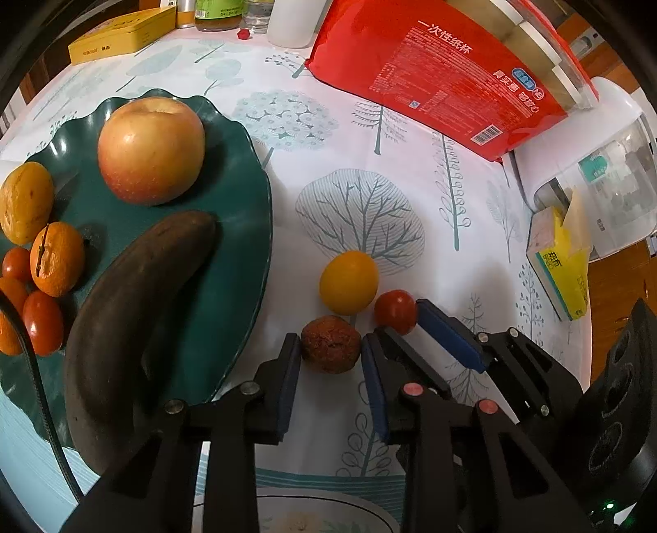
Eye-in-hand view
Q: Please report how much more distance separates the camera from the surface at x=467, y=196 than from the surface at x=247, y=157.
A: Around 9.6 centimetres, I think.
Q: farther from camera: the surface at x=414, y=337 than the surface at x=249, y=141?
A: Yes.
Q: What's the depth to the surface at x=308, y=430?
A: Its depth is about 12.5 centimetres.
